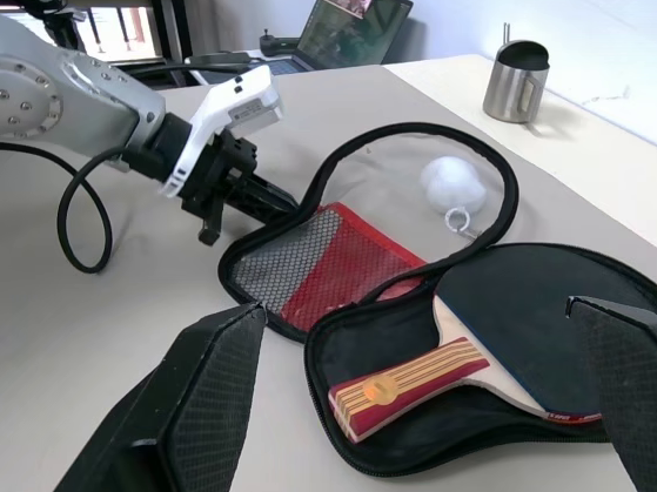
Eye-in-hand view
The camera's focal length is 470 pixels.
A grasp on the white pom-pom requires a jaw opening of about 5.6 centimetres.
